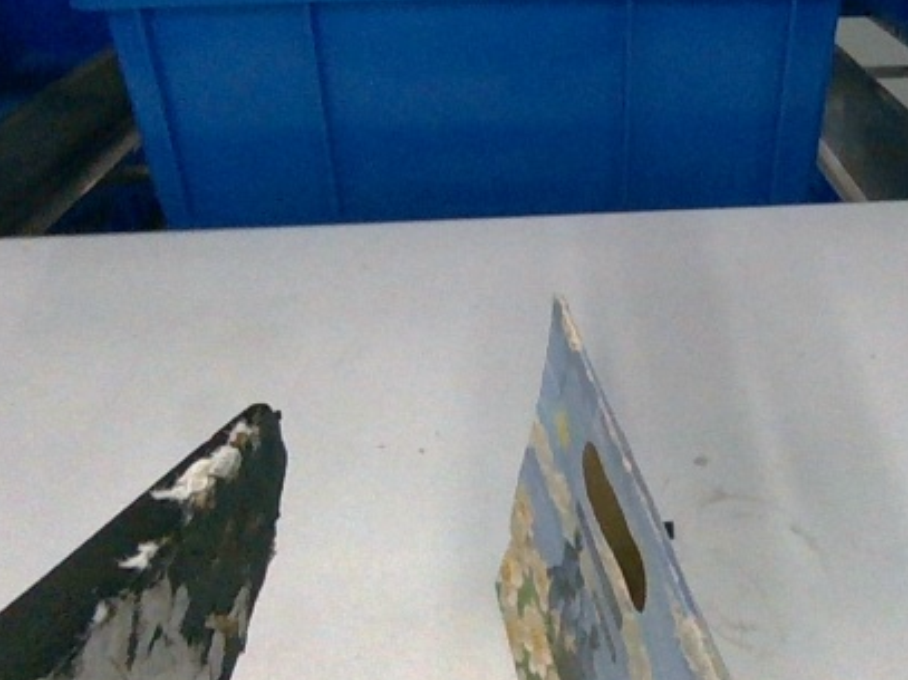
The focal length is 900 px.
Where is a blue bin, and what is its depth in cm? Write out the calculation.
Pixel: (264, 32)
Edge pixels: (123, 68), (830, 46)
Size in pixels = sqrt((830 - 123)^2 + (68 - 46)^2) = 707 px
Real size: about 42.6 cm
Depth = focal length * real size / size in pixels = 900 * 42.6 / 707 = 54.2 cm
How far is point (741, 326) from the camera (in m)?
0.456
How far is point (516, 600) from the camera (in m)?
0.310
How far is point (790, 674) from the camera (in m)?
0.316
